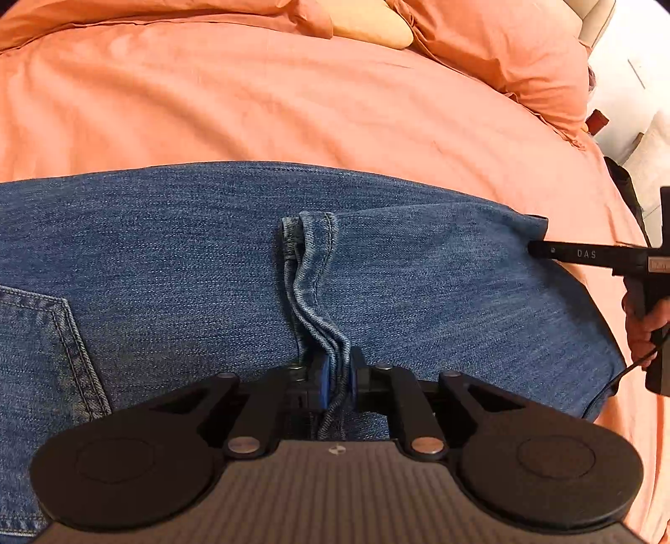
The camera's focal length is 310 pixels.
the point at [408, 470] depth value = 5.6 centimetres
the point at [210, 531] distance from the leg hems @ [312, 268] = 12.7 centimetres
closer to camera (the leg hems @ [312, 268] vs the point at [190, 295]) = The point at [190, 295]
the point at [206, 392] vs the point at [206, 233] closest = The point at [206, 392]
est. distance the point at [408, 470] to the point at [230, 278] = 11.4 centimetres
